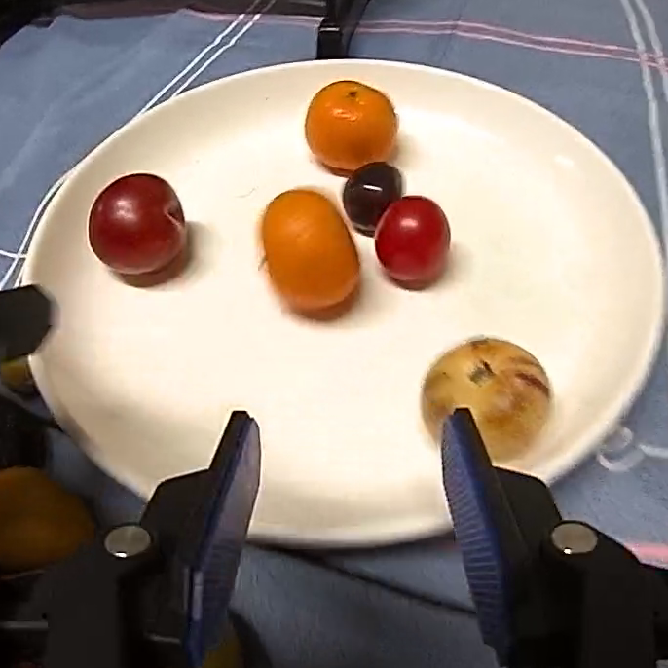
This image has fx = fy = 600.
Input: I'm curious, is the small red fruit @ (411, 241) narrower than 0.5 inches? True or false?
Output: false
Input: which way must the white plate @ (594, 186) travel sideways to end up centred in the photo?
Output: left
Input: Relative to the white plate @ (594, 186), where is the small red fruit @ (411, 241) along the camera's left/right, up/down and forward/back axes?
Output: left 3.4 inches; down 1.1 inches; back 1.1 inches
